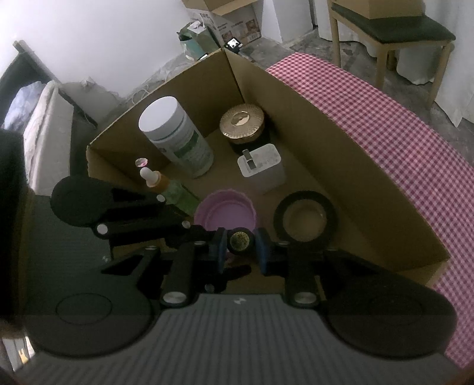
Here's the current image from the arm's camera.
A bar sliding in from the left side of the image would reach which one last, the black tape roll or the white-lidded canister?
the black tape roll
If this photo were cut into a left photo and a right photo, which one, left or right, would the pink checked cloth at (399, 133) mostly be missing from?
left
Which way, left or right, should the view swing so the shot moves off the dropper bottle at (160, 184) and onto the gold-lidded dark jar?
right
Along the image's horizontal, which way should someone push the white charger to move it toward the dropper bottle at (160, 184), left or right?
left
From the point of view of a person staring straight into this camera, is the pink checked cloth at (399, 133) toward their left or right?
left
